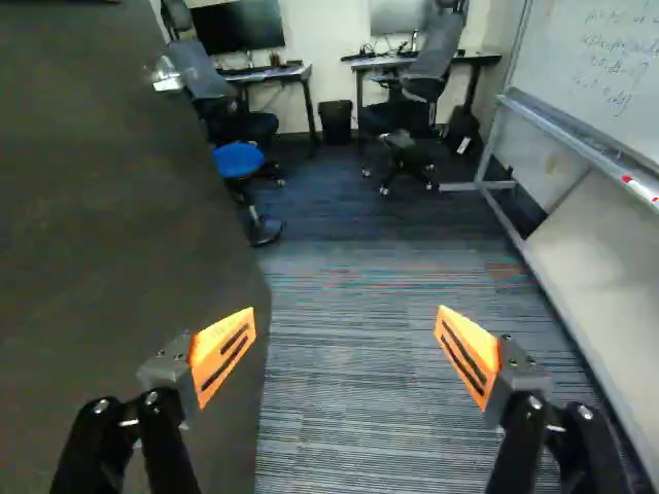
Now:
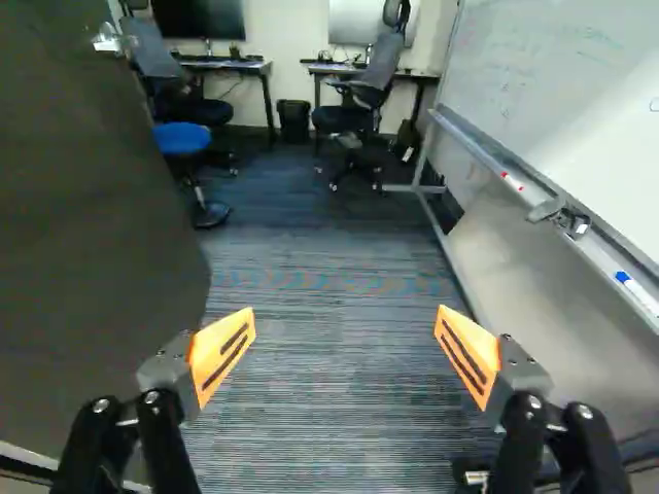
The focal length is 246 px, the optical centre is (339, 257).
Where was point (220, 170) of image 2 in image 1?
[267, 181]
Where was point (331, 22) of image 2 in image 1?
[372, 12]
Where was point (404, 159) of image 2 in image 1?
[458, 150]
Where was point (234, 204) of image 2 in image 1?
[285, 218]
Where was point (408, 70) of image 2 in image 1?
[461, 52]
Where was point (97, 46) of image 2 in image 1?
[157, 87]
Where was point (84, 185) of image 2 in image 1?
[161, 243]
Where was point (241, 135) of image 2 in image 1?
[283, 142]
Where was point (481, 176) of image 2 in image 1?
[568, 170]
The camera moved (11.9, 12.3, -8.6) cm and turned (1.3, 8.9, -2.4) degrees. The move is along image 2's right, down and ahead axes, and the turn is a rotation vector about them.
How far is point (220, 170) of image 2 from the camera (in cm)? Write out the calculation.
In image 1: (267, 181)
Lens distortion: small
With the camera's turn undone = (267, 181) rotated by (-1.3, -8.9, 2.4) degrees = (227, 179)
Parallax in y = 179 − 170 = 9 px, too small to triangulate
Estimated depth ≈ 226.7 cm
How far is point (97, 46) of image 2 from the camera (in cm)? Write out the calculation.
In image 1: (157, 87)
Lens distortion: too large to triangulate
Estimated depth ≈ 55.5 cm
